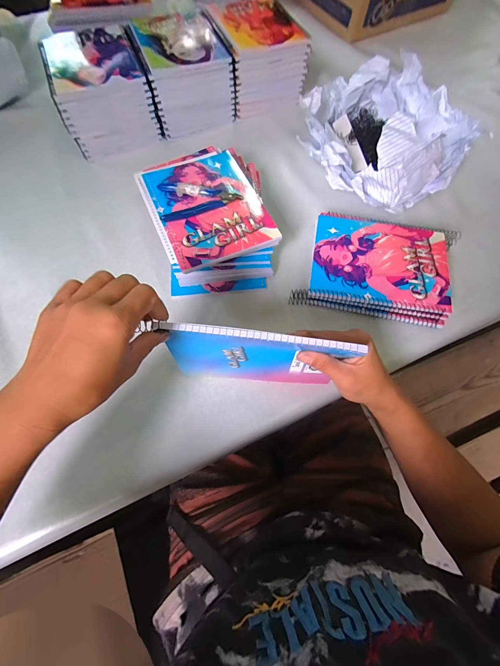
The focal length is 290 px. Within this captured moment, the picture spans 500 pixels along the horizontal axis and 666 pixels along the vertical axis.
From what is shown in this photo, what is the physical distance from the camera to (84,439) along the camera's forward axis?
1.186 feet

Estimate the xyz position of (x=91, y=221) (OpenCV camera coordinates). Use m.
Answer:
(-0.277, -0.195, 0.508)

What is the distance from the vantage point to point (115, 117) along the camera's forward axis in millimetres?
523

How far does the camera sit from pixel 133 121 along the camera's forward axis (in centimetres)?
54.2

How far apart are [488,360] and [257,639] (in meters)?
1.199

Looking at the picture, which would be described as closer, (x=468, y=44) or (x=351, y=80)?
(x=351, y=80)

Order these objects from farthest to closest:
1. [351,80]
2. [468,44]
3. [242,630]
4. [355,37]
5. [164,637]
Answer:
[468,44], [355,37], [351,80], [164,637], [242,630]

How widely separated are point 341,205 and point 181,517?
57.9 centimetres

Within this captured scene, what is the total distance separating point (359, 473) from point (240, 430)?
20.4cm

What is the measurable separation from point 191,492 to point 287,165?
0.609 meters

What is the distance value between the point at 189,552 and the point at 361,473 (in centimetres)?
27.1

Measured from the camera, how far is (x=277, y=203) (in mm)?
536

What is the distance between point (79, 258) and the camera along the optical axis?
0.472 m

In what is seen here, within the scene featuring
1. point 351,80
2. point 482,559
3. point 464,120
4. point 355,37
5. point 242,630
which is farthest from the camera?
point 355,37

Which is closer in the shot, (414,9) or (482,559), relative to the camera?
(482,559)

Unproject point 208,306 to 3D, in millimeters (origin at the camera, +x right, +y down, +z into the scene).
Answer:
(-63, -41, 441)

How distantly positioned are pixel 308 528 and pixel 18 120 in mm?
931

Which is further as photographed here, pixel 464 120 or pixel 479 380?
pixel 479 380

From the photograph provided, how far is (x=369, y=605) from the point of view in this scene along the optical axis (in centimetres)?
23.4

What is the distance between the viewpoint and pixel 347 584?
25.5 centimetres

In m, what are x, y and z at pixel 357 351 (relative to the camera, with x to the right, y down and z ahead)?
(0.096, 0.016, 0.260)

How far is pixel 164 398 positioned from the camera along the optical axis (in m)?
0.385

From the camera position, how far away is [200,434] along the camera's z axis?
1.196ft
